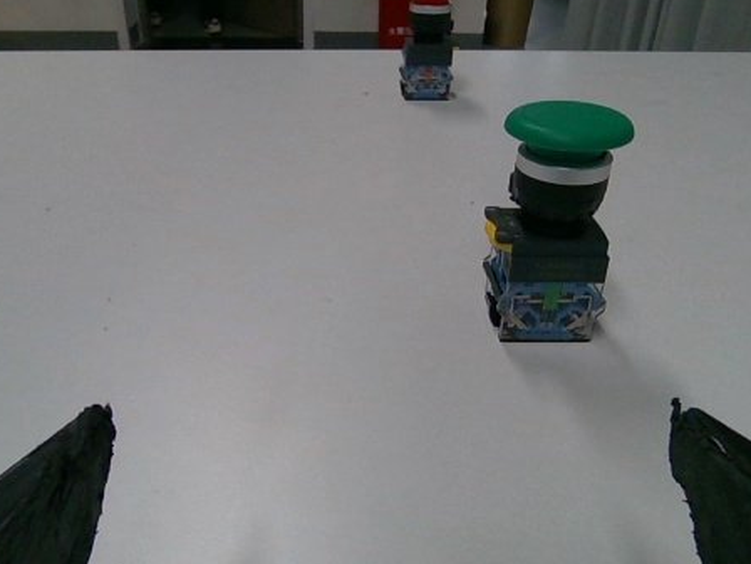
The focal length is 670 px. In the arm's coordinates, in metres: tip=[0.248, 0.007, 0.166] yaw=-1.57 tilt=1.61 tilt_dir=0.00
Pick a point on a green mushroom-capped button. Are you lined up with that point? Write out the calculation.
Green mushroom-capped button: at (557, 225)
Spot straight below the gripper: below the picture
Offset right in the picture ≈ 0.068 m
Offset up in the picture ≈ 0.124 m
Picture right, in the arm's axes = (cos(yaw), sin(yaw)) = (cos(-1.57), sin(-1.57)) = (0.001, -1.000)
Picture up, in the arm's axes = (-sin(yaw), cos(yaw)) = (1.000, 0.001)
Move = offset right × picture right + offset up × picture up = 0.068 × (0.001, -1.000) + 0.124 × (1.000, 0.001) = (0.124, -0.068) m
Goal = tip + move = (0.248, 0.007) + (0.124, -0.068) = (0.372, -0.061) m
Distance to move = √(0.124² + (-0.068)²) = 0.141 m
Lined up (within 0.02 m)? 0.141 ≥ 0.02, so no
